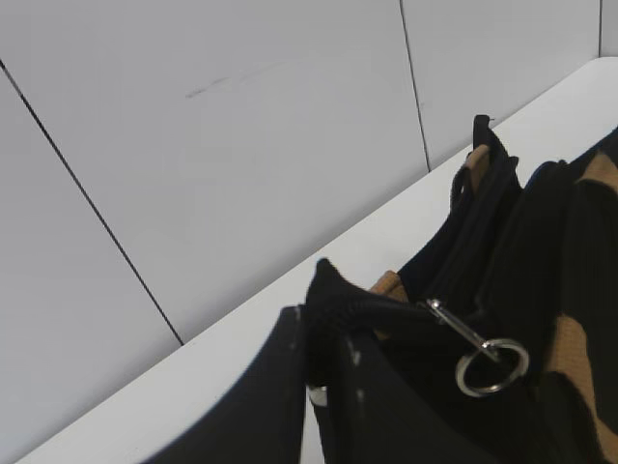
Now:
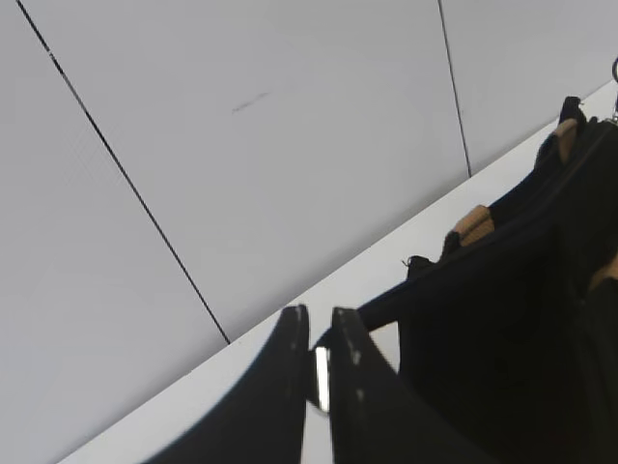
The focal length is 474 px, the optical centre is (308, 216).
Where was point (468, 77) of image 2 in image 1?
[426, 72]
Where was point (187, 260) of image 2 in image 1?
[136, 257]
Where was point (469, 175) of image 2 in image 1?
[428, 170]
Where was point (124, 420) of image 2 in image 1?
[67, 429]
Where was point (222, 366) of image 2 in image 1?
[175, 369]
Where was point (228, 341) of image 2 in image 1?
[181, 342]
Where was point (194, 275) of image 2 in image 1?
[144, 274]
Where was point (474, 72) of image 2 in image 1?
[432, 67]
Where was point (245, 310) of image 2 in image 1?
[200, 309]
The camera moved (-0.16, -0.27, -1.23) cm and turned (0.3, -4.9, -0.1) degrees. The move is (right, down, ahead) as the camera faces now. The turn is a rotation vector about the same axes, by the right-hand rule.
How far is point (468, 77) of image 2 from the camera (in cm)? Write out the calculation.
In image 1: (426, 72)
Lens distortion: small
Corrected for the turn = (426, 72) rotated by (-0.3, 4.9, 0.1) degrees = (470, 71)
Shift in y = 71 - 77 = -6 px, too small to triangulate
Depth by eye ≈ 52.0 cm
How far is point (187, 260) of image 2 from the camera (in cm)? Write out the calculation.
In image 1: (136, 257)
Lens distortion: small
Corrected for the turn = (136, 257) rotated by (-0.3, 4.9, 0.1) degrees = (180, 258)
Shift in x = 180 - 187 = -7 px, too small to triangulate
Depth by eye ≈ 41.8 cm
